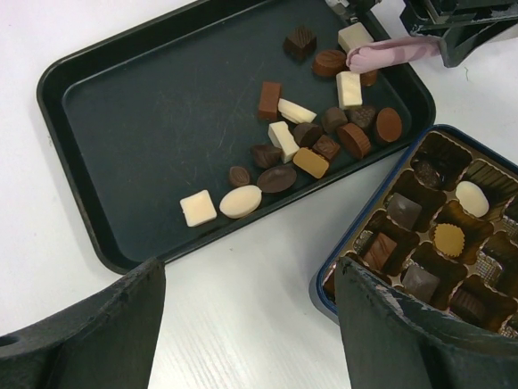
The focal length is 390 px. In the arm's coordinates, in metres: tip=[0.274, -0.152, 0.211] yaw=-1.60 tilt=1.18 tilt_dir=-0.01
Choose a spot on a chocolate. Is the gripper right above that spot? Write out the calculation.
Chocolate: pixel (277, 178)
Spot straight below the gripper: (264, 303)
Offset right in the image ≈ 0.015 m
Offset up in the image ≈ 0.109 m
Image right, in the arm's axes = (cos(yaw), sin(yaw)) = (cos(-1.60), sin(-1.60)) = (-0.029, -1.000)
Image up, in the arm's axes = (-sin(yaw), cos(yaw)) = (1.000, -0.029)
Move = offset right × image right + offset up × image up = 0.015 × (-0.029, -1.000) + 0.109 × (1.000, -0.029) = (0.109, -0.018) m
Target = tip + move = (0.274, -0.152) + (0.109, -0.018) = (0.383, -0.170) m
Distance to move = √(0.109² + (-0.018)²) = 0.110 m
Lined up (within 0.02 m)? 0.110 ≥ 0.02, so no
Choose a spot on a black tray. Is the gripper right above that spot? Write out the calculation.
Black tray: pixel (149, 97)
Spot straight below the gripper: (264, 303)
Offset right in the image ≈ -0.116 m
Offset up in the image ≈ 0.210 m
Image right, in the arm's axes = (cos(yaw), sin(yaw)) = (cos(-1.60), sin(-1.60)) = (-0.029, -1.000)
Image up, in the arm's axes = (-sin(yaw), cos(yaw)) = (1.000, -0.029)
Move = offset right × image right + offset up × image up = -0.116 × (-0.029, -1.000) + 0.210 × (1.000, -0.029) = (0.213, 0.110) m
Target = tip + move = (0.274, -0.152) + (0.213, 0.110) = (0.487, -0.042) m
Distance to move = √(0.213² + 0.110²) = 0.240 m
Lined up (within 0.02 m)? 0.240 ≥ 0.02, so no
